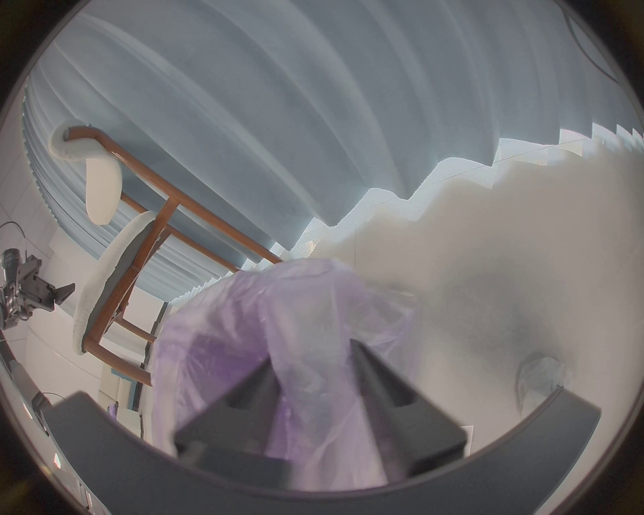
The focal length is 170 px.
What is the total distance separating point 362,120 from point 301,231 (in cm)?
35.0

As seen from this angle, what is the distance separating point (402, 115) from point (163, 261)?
1.317 m

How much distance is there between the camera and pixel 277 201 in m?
0.470

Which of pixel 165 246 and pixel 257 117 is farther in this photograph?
pixel 165 246

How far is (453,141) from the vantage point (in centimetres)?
27.8

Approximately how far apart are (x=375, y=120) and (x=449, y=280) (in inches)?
11.06

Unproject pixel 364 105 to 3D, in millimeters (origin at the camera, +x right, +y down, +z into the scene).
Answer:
(68, -239, 215)

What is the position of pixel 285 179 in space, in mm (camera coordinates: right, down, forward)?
(-79, -171, 360)

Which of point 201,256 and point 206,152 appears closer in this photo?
point 206,152

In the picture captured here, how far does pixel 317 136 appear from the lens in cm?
32.1

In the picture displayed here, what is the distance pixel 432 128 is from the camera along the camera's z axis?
27.2 centimetres

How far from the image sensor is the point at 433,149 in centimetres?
29.9

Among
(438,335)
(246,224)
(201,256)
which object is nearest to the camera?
(438,335)

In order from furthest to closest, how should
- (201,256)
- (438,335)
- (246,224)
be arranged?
(201,256) > (246,224) > (438,335)

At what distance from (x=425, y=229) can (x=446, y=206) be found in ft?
0.214

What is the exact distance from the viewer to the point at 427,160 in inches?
12.03

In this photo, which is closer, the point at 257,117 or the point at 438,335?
the point at 438,335

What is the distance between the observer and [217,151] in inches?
13.58

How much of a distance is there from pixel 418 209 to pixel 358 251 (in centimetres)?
15.8

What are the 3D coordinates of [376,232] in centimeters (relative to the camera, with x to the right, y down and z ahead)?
(12.1, -5.6, 37.6)

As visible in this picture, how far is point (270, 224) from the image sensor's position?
0.476m

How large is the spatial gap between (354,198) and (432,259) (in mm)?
250

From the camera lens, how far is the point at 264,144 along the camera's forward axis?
291 mm
